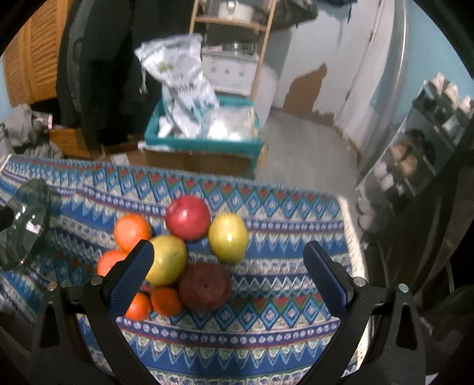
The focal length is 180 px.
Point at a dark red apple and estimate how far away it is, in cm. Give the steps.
Location: (188, 215)
Endpoints: (167, 210), (209, 225)
Apparent size = √((209 - 167)² + (225 - 210)²) = 45 px
True size ≈ 6.8 cm
Depth = focal length × true size / apparent size = 180 × 6.8 / 45 = 27.2 cm
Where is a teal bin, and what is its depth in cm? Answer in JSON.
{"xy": [249, 149], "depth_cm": 52.5}
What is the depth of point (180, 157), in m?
0.52
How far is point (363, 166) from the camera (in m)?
1.13
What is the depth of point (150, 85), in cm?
49.5
